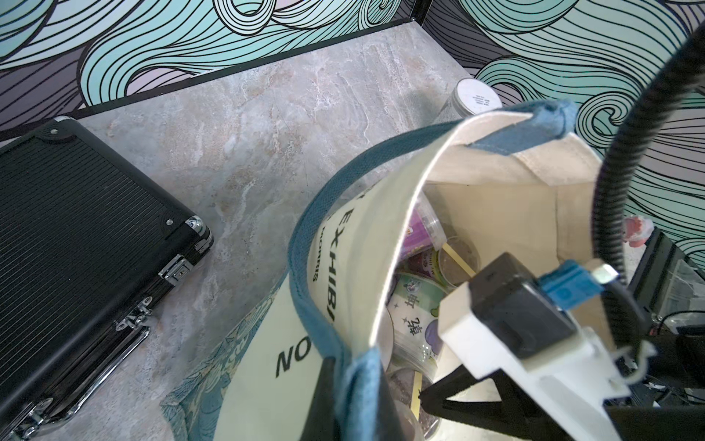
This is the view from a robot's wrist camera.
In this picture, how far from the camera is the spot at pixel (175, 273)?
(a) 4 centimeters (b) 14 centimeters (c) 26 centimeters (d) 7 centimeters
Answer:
c
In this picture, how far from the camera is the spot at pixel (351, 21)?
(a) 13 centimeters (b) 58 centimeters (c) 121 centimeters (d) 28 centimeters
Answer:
b
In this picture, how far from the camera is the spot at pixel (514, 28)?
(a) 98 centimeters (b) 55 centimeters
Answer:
b
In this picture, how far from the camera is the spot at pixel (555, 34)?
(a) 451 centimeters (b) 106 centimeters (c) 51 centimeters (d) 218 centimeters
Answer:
c
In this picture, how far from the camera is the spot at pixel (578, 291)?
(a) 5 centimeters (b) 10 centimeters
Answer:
b
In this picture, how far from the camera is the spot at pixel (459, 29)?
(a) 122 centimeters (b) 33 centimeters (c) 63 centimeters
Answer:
c
